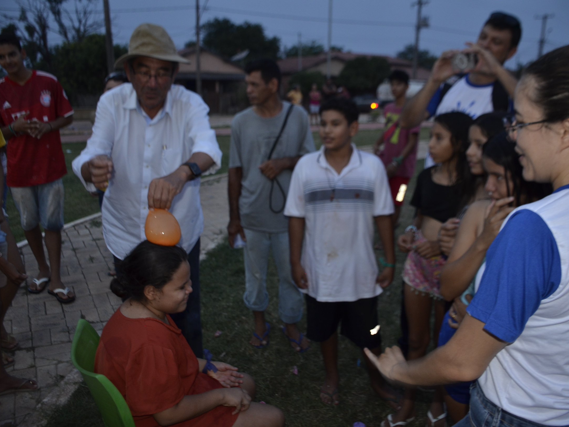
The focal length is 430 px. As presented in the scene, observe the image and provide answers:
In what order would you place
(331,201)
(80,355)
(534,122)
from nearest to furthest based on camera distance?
1. (534,122)
2. (80,355)
3. (331,201)

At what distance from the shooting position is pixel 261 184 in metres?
3.54

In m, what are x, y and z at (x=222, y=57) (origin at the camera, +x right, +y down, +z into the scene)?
(-5.48, -13.70, 37.76)

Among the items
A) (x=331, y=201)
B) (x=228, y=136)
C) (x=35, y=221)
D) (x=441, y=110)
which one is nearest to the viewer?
(x=331, y=201)

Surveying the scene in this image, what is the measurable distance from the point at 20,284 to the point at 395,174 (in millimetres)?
4020

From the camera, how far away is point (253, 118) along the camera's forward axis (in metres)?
3.59

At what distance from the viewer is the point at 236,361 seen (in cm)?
347

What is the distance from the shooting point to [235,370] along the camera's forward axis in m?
2.40

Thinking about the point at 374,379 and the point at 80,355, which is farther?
the point at 374,379

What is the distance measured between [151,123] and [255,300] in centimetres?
175

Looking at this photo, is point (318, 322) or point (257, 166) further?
point (257, 166)

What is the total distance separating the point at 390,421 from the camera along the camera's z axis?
9.12 feet

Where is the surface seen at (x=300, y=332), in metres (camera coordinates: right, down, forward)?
(0.14, 1.06, 3.79)

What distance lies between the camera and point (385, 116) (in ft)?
20.9

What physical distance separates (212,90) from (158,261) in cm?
3950

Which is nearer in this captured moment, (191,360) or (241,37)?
(191,360)

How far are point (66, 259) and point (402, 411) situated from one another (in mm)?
4144

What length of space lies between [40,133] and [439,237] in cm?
370

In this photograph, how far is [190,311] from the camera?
111 inches

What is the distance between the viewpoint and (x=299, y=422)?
2.81m

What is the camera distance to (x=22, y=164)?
405cm

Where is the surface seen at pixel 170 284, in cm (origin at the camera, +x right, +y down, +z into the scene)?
(-53, 33, 201)

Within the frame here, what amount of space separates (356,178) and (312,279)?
761mm
